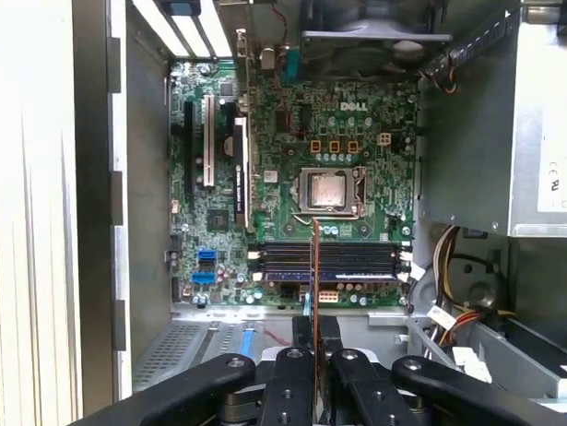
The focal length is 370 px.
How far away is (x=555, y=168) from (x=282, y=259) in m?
0.235

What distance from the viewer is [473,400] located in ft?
0.289

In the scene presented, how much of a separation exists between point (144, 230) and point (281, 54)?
0.649 feet

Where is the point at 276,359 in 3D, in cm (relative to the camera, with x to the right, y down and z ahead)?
(-0.2, 4.7, 11.6)

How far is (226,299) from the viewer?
376 millimetres

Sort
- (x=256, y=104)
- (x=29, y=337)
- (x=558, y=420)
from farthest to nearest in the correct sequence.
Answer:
(x=29, y=337), (x=256, y=104), (x=558, y=420)

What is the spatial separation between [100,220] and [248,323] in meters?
0.215

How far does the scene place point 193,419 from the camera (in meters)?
0.092

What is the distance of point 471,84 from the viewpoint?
27.4 centimetres

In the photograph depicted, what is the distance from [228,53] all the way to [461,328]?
351mm

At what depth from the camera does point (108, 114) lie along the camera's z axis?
21.2 cm

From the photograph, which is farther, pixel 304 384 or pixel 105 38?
pixel 105 38

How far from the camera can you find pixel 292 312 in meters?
0.384

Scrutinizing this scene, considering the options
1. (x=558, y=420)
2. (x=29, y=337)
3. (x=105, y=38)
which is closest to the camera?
(x=558, y=420)

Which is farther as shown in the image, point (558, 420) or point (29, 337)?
point (29, 337)

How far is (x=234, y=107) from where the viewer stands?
35.5 centimetres

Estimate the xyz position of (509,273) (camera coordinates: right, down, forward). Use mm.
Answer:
(241, 64, 383)

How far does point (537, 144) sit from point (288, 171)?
210mm

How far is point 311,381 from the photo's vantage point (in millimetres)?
98

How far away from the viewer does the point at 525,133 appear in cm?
22.4

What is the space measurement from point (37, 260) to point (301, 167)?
295 mm

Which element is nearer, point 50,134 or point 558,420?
point 558,420

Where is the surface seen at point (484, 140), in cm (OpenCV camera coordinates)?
(14.2, -5.1, 25.6)
